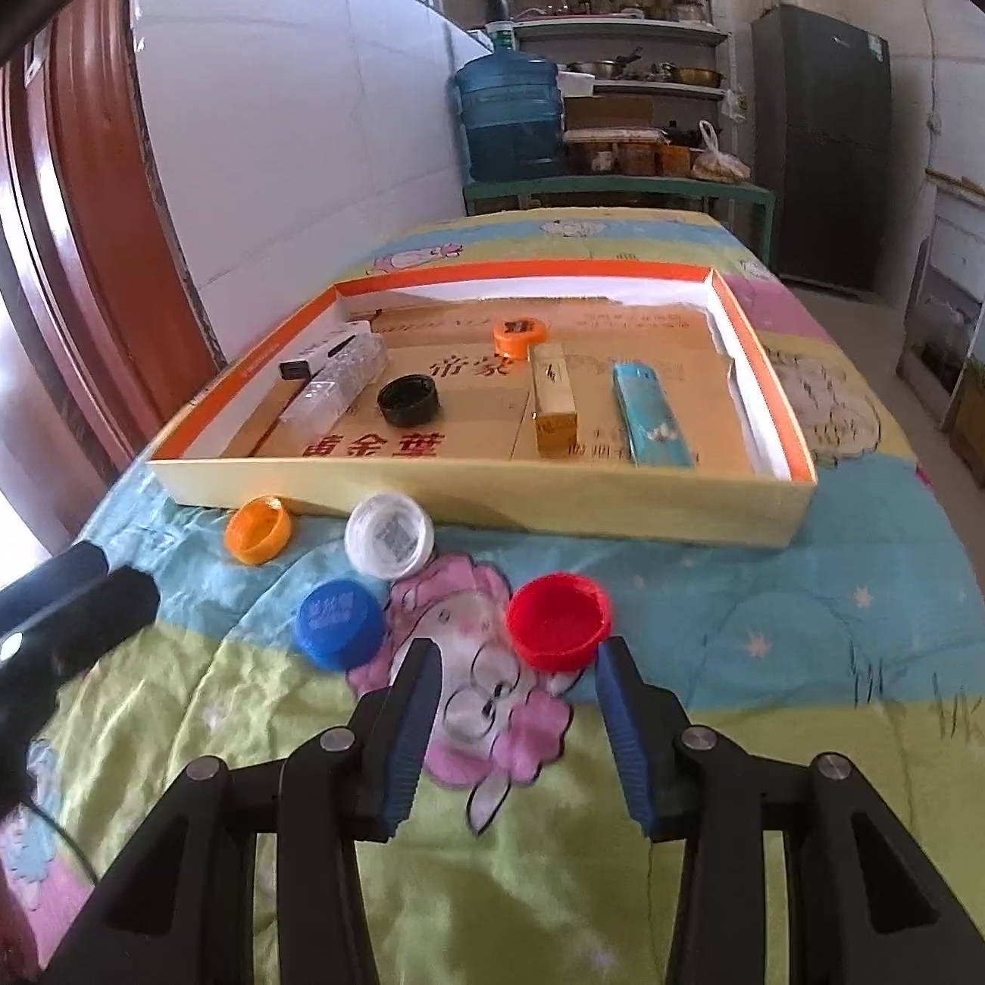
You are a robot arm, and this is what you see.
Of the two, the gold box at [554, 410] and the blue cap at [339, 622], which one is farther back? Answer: the gold box
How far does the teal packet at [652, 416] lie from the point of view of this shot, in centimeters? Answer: roughly 18.6 centimeters
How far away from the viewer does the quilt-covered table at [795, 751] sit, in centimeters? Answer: roughly 10.5 centimeters
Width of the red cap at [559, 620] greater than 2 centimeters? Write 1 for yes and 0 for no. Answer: 1
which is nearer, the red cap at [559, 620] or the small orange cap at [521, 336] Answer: the red cap
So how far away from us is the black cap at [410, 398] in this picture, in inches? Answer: roughly 8.7 inches
